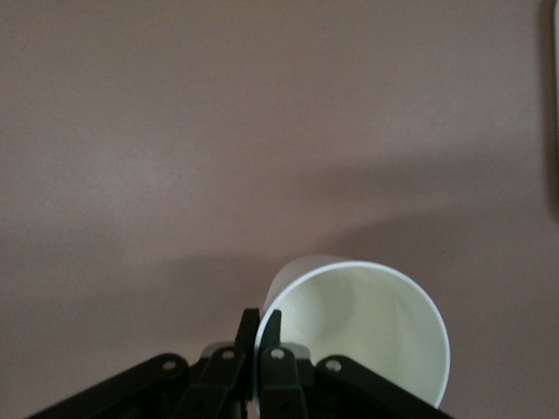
- Please estimate how far the spot at [25, 337] lies from the spot at [251, 26].
A. 22.3 cm
B. 33.2 cm
- B. 33.2 cm
- Please tell me the depth of the spot at [251, 26] as seen from the camera.
A. 27.8 cm
B. 13.1 cm
C. 126.6 cm
D. 59.4 cm
- A. 27.8 cm
- depth from camera for the spot at [118, 319]
A. 18.0 cm
B. 6.6 cm
C. 29.7 cm
D. 10.9 cm
- C. 29.7 cm
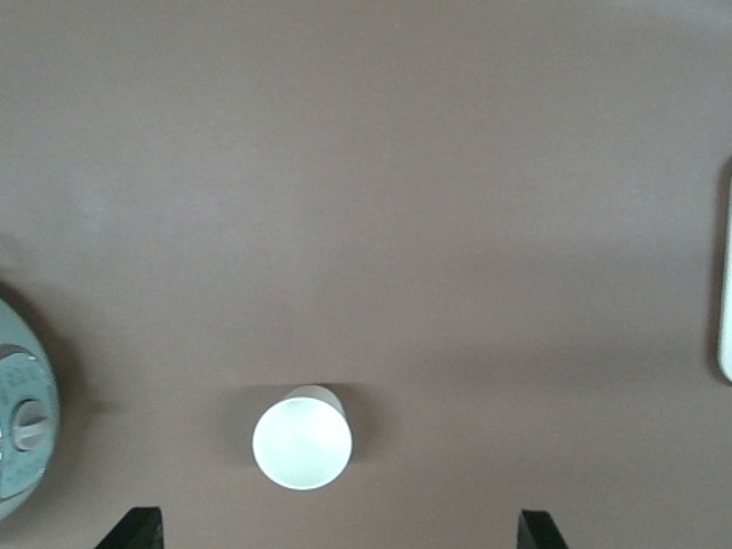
- Please estimate how far the spot at [218, 300] lies from the spot at [658, 442].
A. 87.9 cm
B. 21.3 cm
C. 43.3 cm
D. 178.4 cm
- C. 43.3 cm
- Please tell me the depth of the spot at [278, 185] as seen from the camera.
A. 54.2 cm
B. 26.1 cm
- A. 54.2 cm
- depth from camera for the spot at [658, 442]
A. 55.5 cm
B. 116.2 cm
- A. 55.5 cm
